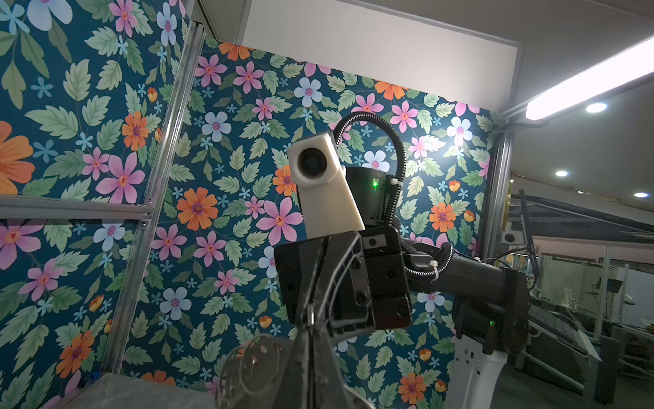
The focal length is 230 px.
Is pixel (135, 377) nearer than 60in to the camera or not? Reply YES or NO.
YES.
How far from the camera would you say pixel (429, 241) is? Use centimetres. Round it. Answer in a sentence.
Seen from the camera, pixel (429, 241) lies at a depth of 73cm.
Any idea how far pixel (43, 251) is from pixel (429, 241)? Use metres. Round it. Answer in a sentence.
The real-world distance between pixel (43, 251) and pixel (429, 241) is approximately 0.92m.
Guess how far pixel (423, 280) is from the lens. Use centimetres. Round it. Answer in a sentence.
Seen from the camera, pixel (423, 280) lies at a depth of 26cm.
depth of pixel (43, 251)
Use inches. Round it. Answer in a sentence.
Measured from the camera, pixel (43, 251) is 16in away.
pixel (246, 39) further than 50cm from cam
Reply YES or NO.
YES.
